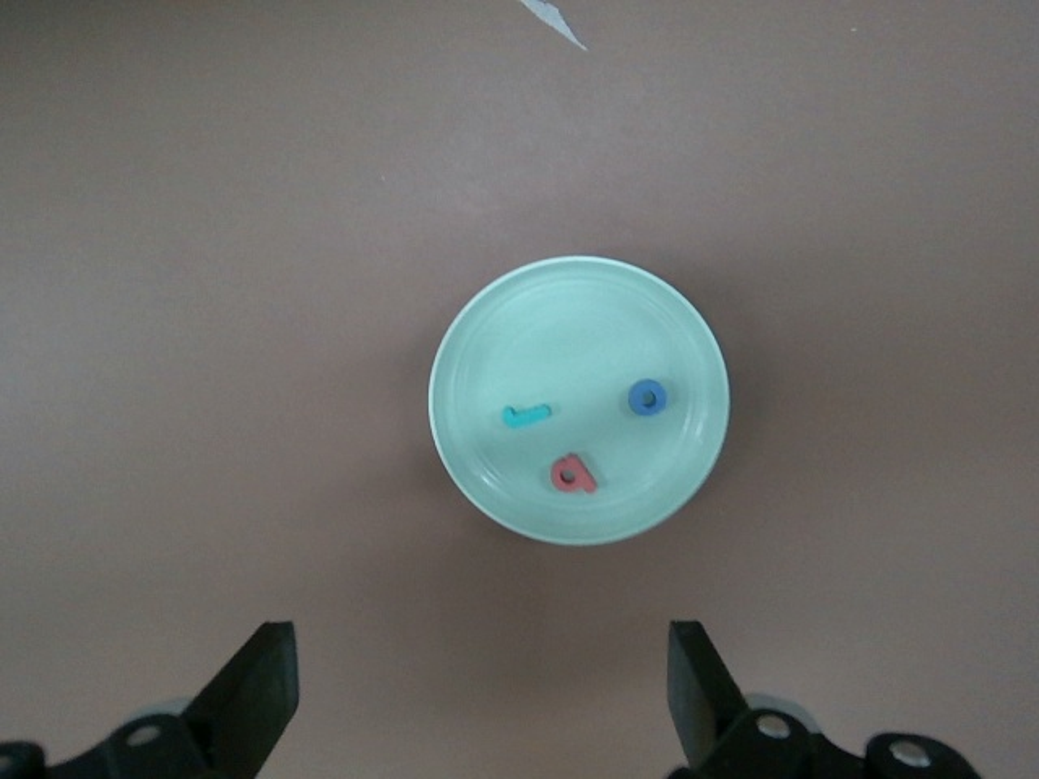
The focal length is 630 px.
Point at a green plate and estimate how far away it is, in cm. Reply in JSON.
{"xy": [539, 364], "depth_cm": 42.9}
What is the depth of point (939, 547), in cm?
45.3
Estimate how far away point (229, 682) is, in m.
0.120
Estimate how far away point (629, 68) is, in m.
0.384
